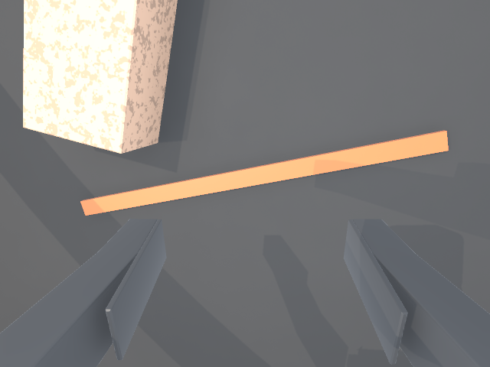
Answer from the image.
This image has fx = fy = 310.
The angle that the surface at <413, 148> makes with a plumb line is 90°.
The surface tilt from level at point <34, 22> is 0°.
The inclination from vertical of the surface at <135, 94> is 0°.
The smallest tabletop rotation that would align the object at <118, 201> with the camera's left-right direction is 13°.
